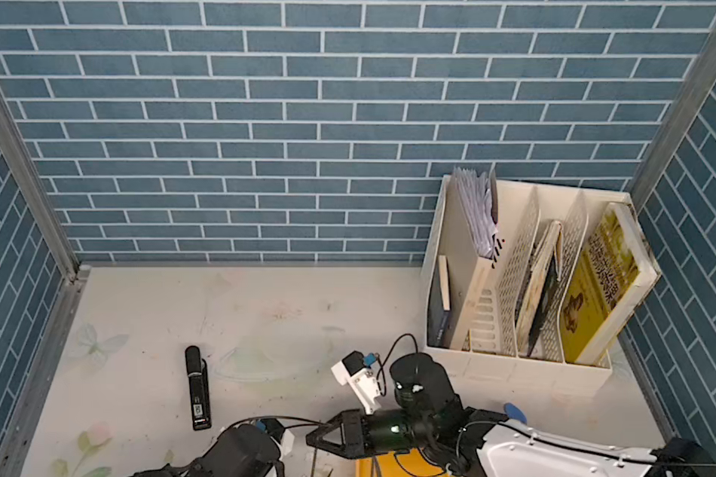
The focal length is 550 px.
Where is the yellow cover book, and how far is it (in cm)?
(619, 274), 90.1 cm
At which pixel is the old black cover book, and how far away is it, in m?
(534, 314), 1.039 m
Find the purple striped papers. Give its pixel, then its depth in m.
(477, 189), 0.936 m
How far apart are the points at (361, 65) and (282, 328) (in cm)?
50.6
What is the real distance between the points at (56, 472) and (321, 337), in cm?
53.2
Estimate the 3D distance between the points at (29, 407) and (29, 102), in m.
0.554
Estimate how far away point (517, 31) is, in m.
0.886
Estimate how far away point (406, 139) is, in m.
1.033
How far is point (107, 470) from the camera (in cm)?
93.1
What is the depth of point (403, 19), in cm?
86.5
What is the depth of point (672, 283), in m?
1.031
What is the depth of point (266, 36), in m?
0.888
